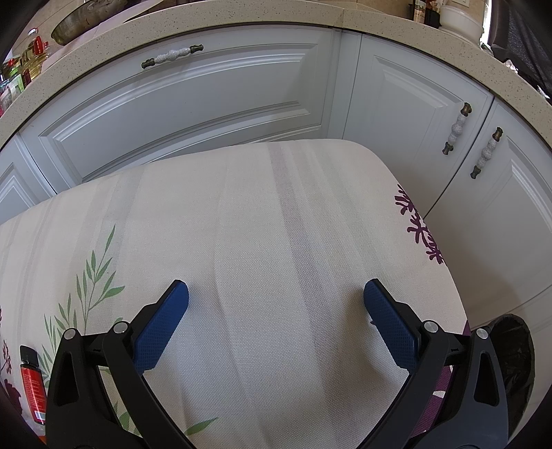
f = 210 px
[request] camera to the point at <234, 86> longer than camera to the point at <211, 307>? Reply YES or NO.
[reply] YES.
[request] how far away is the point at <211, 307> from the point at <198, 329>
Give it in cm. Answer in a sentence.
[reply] The direct distance between the point at <198, 329> and the point at <211, 307> works out to 1.4 centimetres.
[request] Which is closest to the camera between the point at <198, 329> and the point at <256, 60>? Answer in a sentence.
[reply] Between the point at <198, 329> and the point at <256, 60>, the lens is nearest to the point at <198, 329>.
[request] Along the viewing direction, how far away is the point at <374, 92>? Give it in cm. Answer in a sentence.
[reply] In this image, the depth of the point at <374, 92> is roughly 40.4 centimetres.
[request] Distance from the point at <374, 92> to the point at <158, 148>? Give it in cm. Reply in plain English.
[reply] Straight-line distance, the point at <158, 148> to the point at <374, 92>: 52.4 centimetres.
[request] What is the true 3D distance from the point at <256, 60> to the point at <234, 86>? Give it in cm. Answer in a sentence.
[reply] Measured point to point, the point at <256, 60> and the point at <234, 86> are 7.6 centimetres apart.
